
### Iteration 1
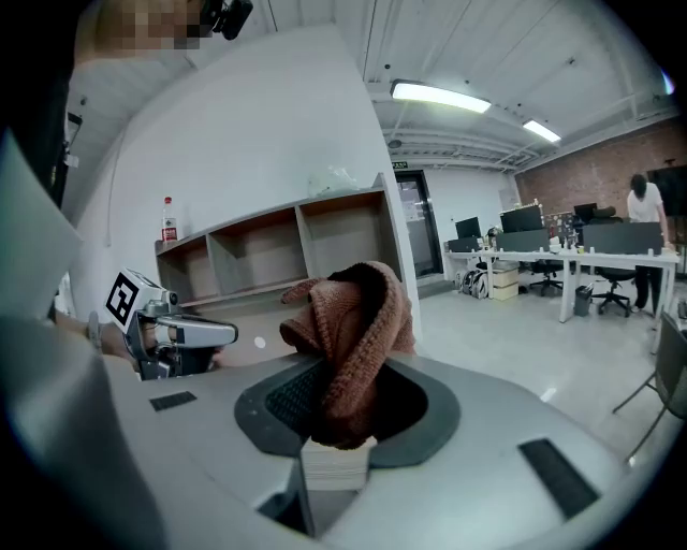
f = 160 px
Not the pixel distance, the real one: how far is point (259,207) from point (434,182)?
About 3.87 m, straight-line.

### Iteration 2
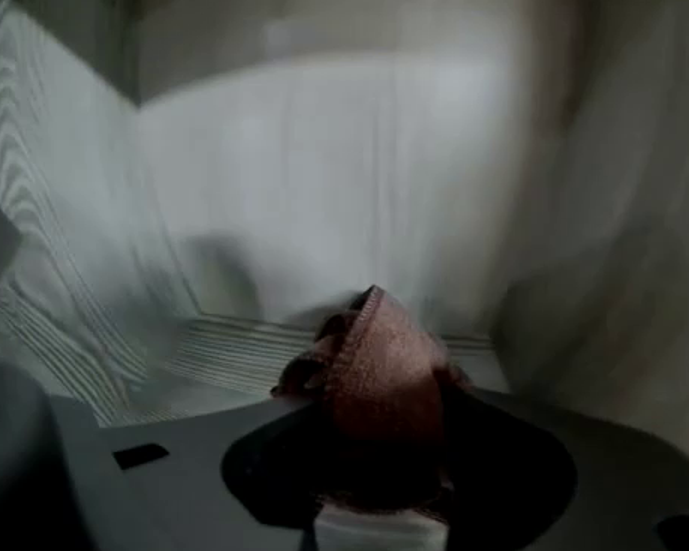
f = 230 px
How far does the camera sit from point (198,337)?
0.17 m.
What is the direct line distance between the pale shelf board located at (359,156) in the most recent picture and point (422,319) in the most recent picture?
Roughly 0.11 m.

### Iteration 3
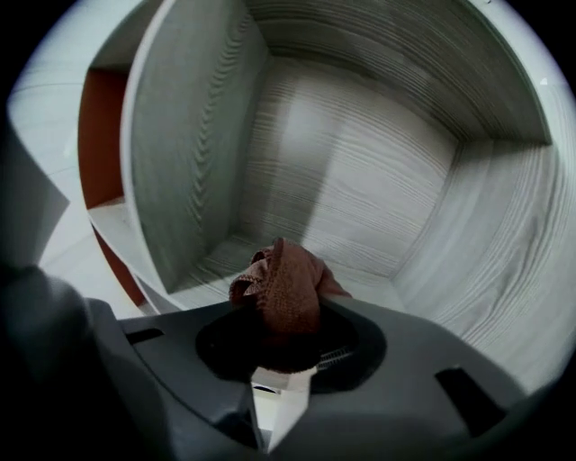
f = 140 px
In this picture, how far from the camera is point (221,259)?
About 0.14 m from the camera.

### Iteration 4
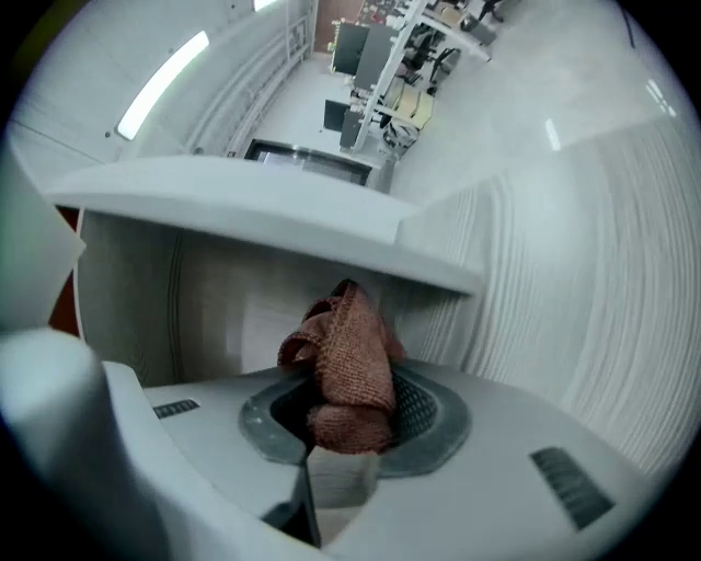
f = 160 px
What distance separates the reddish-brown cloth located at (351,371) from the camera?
Its depth is about 0.08 m.

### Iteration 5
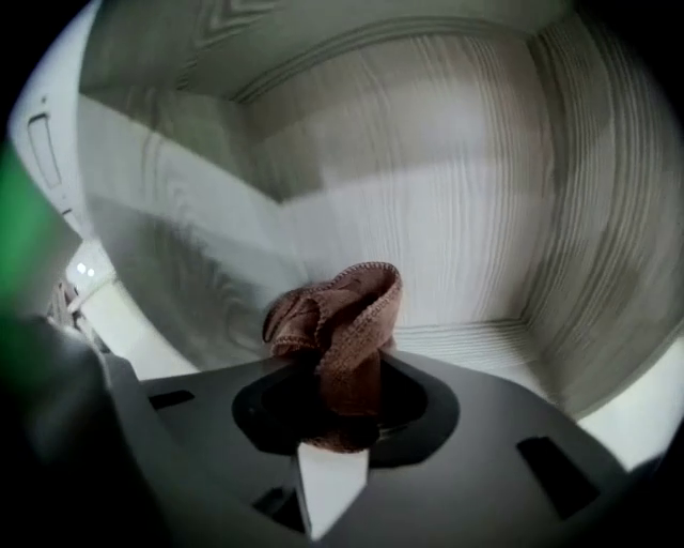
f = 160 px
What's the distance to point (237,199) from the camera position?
0.10 m or so.
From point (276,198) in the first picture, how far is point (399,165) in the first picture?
roughly 3.15 m
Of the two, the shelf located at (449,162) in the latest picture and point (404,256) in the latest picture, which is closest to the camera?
The closer one is the shelf located at (449,162) in the latest picture.
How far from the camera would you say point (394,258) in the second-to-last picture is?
It's 0.07 m away.
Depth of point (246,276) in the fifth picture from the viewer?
Looks like 0.11 m.
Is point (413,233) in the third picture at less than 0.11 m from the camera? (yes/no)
no
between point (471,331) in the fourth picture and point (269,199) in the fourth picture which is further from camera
That would be point (269,199) in the fourth picture.
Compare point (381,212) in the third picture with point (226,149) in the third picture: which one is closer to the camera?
Point (226,149) in the third picture is in front.
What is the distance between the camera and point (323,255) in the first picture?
I'd estimate 0.57 m.
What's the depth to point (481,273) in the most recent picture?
0.12 m or so.
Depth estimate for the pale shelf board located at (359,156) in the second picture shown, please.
Depth: 0.10 m.
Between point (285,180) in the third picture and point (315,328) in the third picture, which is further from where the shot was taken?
I'd go with point (285,180) in the third picture.
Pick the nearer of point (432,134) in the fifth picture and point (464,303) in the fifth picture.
The closer one is point (432,134) in the fifth picture.
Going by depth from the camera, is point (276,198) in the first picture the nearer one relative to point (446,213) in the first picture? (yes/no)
yes
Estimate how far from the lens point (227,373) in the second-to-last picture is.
The camera is 0.18 m from point (227,373) in the second-to-last picture.
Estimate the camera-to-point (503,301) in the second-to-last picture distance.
About 0.07 m from the camera.
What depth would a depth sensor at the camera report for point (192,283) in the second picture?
It's about 0.17 m away.
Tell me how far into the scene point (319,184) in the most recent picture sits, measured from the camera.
Looks like 0.12 m.
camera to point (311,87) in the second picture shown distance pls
It's 0.09 m away.
